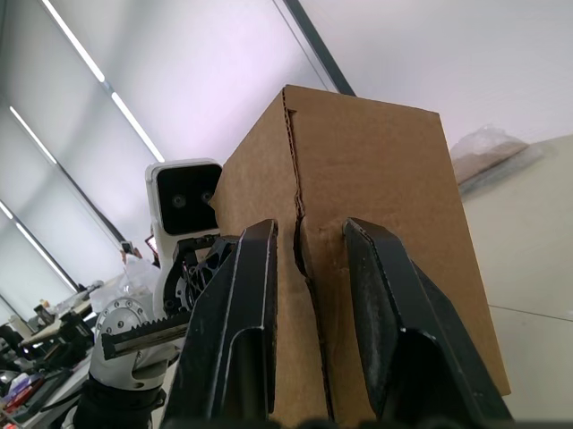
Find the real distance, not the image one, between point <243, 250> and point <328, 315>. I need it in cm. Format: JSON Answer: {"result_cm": 3}
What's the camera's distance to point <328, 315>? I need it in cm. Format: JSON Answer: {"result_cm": 9}
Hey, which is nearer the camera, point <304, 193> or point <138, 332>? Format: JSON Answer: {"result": "point <304, 193>"}
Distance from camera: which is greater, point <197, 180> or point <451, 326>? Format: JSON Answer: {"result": "point <197, 180>"}
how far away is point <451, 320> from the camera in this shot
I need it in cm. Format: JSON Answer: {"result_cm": 6}
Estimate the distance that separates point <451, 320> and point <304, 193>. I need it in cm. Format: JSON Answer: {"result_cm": 5}
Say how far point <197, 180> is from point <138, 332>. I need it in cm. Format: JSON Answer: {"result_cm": 9}
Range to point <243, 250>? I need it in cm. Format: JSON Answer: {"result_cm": 7}
